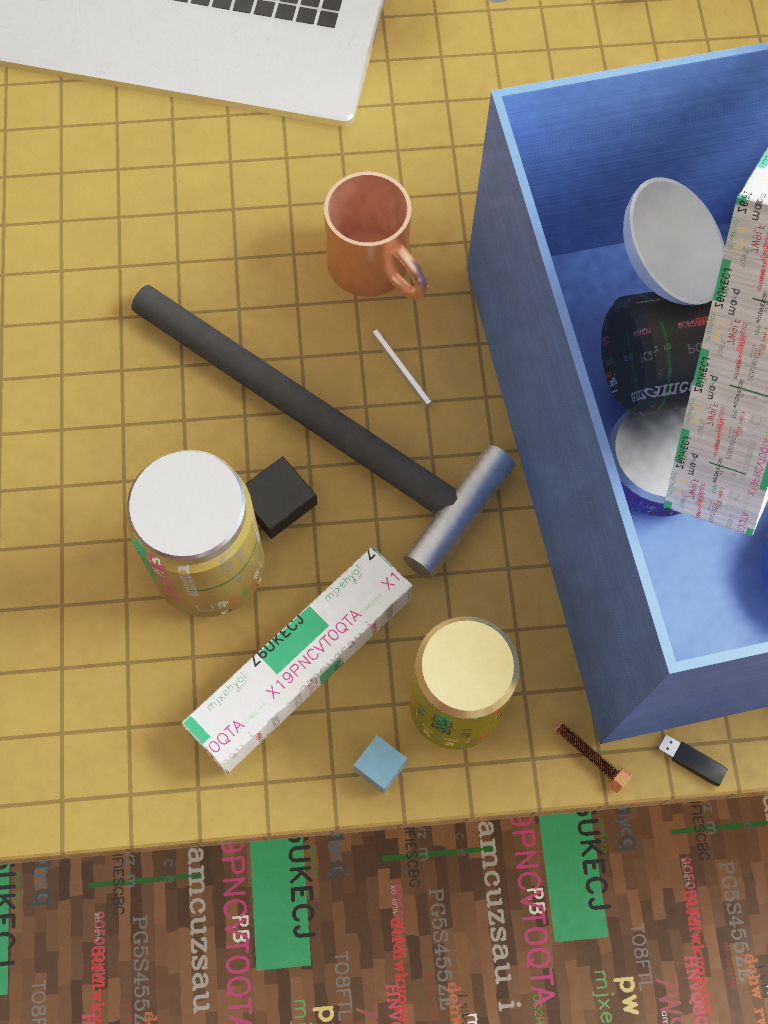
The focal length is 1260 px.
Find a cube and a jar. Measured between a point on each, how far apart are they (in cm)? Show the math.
Cube: pixel (380, 764), depth ≈ 86.7 cm
Jar: pixel (196, 532), depth ≈ 81.3 cm
Difference across the image ≈ 20.0 cm
Depth difference = 86.7 - 81.3 = 5.4 cm
Distance = sqrt(difference across the image^2 + depth difference^2) = sqrt(20.0^2 + 5.4^2) = 20.7 cm
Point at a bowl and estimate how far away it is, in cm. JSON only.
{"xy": [673, 242], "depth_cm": 91.6}
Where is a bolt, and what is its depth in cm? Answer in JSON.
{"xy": [596, 759], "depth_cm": 88.5}
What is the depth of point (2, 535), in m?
0.950
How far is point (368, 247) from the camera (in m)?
0.956
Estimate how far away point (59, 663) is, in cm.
91.6
